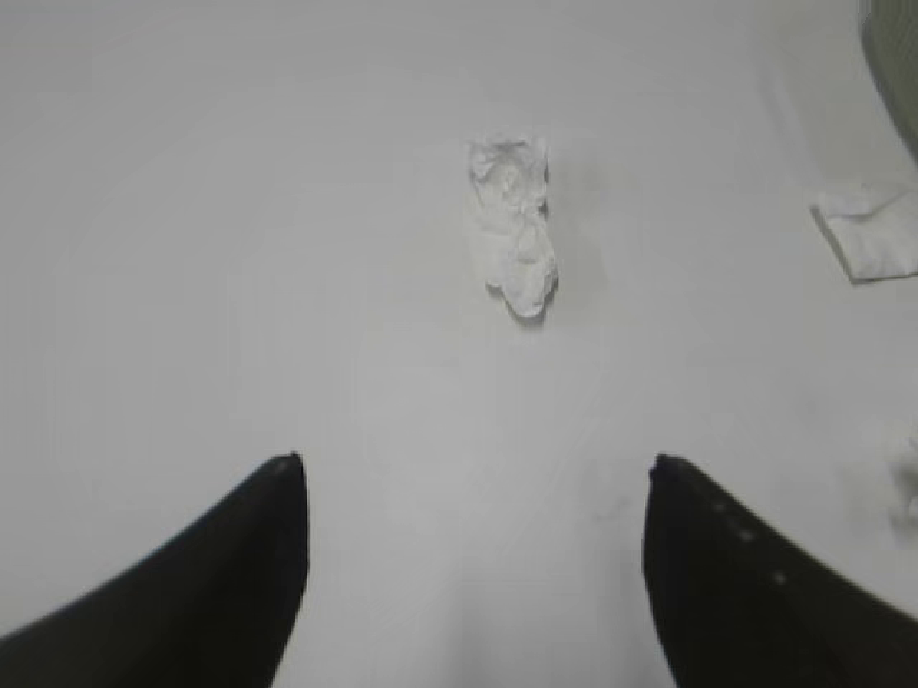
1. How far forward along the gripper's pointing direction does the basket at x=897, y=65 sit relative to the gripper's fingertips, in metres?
Approx. 0.291 metres.
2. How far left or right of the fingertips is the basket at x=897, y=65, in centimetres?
About 22.3 centimetres right.
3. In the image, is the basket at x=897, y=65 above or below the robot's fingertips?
In the image, the basket at x=897, y=65 is above the robot's fingertips.
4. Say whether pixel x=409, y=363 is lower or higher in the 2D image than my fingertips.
In the 2D image, pixel x=409, y=363 appears higher than the fingertips.
